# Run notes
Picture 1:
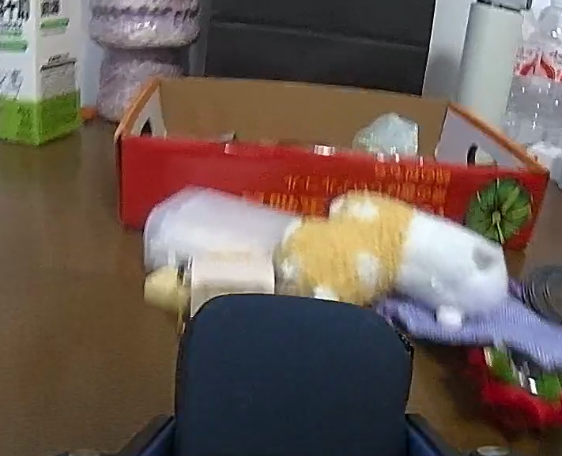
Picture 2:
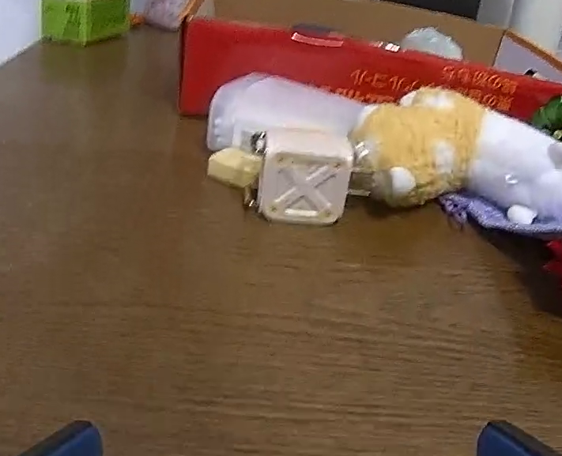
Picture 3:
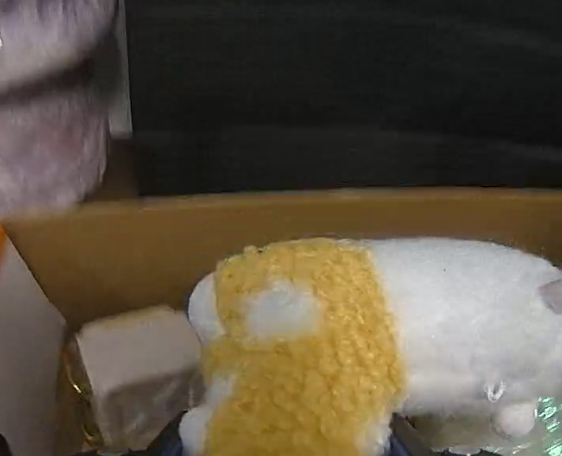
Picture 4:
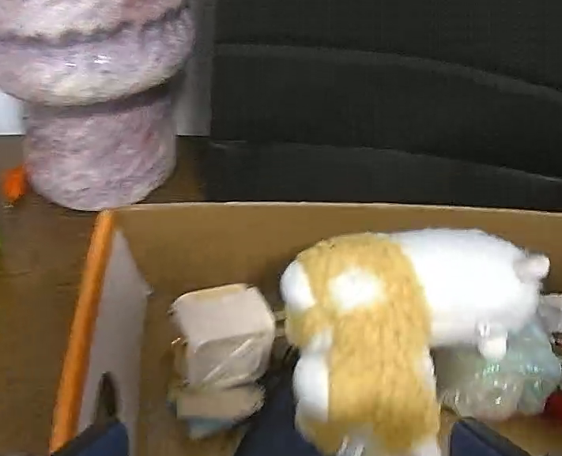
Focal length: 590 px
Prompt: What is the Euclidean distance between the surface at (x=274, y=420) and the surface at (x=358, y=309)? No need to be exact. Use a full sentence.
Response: Measured point to point, the surface at (x=274, y=420) and the surface at (x=358, y=309) are 68 mm apart.

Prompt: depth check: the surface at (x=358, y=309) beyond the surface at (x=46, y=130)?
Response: Nope

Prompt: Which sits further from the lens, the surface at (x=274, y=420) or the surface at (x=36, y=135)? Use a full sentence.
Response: Depth comparison of the surface at (x=36, y=135) and the surface at (x=274, y=420): the farther is the surface at (x=36, y=135).

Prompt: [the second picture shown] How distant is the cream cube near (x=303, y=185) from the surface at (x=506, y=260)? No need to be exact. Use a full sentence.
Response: Going straight from the surface at (x=506, y=260) to the cream cube near (x=303, y=185) covers 115 mm.

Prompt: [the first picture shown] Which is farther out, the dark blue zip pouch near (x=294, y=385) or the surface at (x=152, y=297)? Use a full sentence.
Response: Comparing the dark blue zip pouch near (x=294, y=385) with the surface at (x=152, y=297), the object at greater depth is the surface at (x=152, y=297).

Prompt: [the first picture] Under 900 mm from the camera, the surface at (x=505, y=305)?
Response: Yep

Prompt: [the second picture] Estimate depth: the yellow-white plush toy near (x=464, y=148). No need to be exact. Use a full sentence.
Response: From the lens, the yellow-white plush toy near (x=464, y=148) is about 321 mm away.

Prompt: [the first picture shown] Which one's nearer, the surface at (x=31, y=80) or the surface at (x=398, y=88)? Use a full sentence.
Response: The nearer to the camera, of the surface at (x=31, y=80) and the surface at (x=398, y=88), is the surface at (x=31, y=80).

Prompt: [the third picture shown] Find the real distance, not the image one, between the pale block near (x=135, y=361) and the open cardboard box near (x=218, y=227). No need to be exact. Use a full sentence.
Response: The distance separating the pale block near (x=135, y=361) and the open cardboard box near (x=218, y=227) is roughly 63 mm.

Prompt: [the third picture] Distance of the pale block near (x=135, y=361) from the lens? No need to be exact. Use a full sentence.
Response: Along the camera's viewing axis, the pale block near (x=135, y=361) is 198 mm out.

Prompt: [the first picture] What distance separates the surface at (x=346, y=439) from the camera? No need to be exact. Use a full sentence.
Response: The distance from the camera to the surface at (x=346, y=439) is 117 mm.

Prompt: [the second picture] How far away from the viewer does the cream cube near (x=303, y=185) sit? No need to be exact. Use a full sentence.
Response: The cream cube near (x=303, y=185) appears at a camera distance of 288 mm.

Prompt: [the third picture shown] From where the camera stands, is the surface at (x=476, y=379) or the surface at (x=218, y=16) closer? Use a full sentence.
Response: Weighing the surface at (x=476, y=379) against the surface at (x=218, y=16) for camera distance, the nearer is the surface at (x=476, y=379).

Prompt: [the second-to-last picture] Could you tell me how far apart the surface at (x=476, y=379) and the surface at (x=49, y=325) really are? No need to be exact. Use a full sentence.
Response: The actual distance between the surface at (x=476, y=379) and the surface at (x=49, y=325) is close to 181 mm.

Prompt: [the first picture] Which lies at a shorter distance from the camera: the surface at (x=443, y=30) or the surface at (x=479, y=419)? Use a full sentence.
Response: From the camera's viewpoint, the closer of the surface at (x=443, y=30) and the surface at (x=479, y=419) is the surface at (x=479, y=419).

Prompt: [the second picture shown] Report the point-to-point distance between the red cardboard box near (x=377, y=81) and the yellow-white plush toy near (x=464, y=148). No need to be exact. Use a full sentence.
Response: The red cardboard box near (x=377, y=81) and the yellow-white plush toy near (x=464, y=148) sit about 100 mm from each other.

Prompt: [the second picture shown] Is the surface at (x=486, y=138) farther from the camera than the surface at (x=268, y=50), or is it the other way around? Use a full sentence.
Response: Of the two, the surface at (x=486, y=138) and the surface at (x=268, y=50), the farther is the surface at (x=268, y=50).

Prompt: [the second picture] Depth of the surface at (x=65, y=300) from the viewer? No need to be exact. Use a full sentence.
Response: The depth of the surface at (x=65, y=300) is 225 mm.

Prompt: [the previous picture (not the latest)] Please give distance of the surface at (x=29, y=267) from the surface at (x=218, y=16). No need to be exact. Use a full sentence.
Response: The Euclidean distance from the surface at (x=29, y=267) to the surface at (x=218, y=16) measures 133 mm.

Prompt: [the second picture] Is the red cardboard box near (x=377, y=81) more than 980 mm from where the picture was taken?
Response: Nope

